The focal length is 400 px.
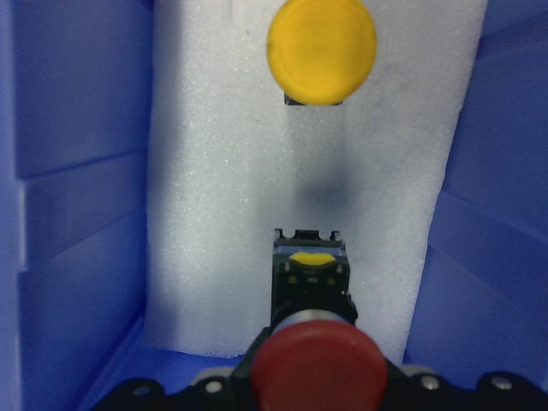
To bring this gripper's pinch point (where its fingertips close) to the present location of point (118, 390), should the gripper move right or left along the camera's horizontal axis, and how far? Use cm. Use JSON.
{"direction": "left", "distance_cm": 5.5}

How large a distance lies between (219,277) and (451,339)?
13.0 cm

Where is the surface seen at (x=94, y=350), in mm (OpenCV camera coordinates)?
(-88, 70, 192)

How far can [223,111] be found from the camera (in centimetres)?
21.6

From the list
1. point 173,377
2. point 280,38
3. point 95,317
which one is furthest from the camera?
point 173,377

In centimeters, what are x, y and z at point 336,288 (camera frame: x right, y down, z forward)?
(2.2, 2.9, 14.4)

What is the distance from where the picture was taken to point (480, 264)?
0.599ft

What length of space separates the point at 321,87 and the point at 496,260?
0.106 m

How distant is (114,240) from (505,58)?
0.680ft

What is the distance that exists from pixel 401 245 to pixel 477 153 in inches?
2.63

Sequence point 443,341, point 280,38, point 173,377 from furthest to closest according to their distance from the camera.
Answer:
point 173,377 → point 443,341 → point 280,38

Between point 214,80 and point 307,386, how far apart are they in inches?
6.37

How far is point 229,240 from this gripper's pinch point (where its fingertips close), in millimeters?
90

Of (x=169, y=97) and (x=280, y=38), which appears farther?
(x=169, y=97)

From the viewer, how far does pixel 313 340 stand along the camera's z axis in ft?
0.351

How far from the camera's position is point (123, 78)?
0.182 metres

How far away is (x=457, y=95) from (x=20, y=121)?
0.206m

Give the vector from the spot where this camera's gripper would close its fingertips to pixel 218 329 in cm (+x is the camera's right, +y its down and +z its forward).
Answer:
(-4.8, 1.8, 8.4)

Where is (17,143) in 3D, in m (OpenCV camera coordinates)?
(-0.077, -0.019, 0.118)

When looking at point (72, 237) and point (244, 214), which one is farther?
point (244, 214)

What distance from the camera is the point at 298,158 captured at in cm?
22.3

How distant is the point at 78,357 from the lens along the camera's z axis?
0.177 meters

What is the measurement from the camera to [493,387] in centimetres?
10.6

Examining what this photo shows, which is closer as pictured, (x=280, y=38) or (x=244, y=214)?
(x=280, y=38)

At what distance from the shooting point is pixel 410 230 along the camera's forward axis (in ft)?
0.767

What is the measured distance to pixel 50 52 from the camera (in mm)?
128

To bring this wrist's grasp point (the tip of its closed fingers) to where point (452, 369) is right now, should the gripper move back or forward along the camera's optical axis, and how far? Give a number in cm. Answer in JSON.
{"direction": "forward", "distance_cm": 3.6}
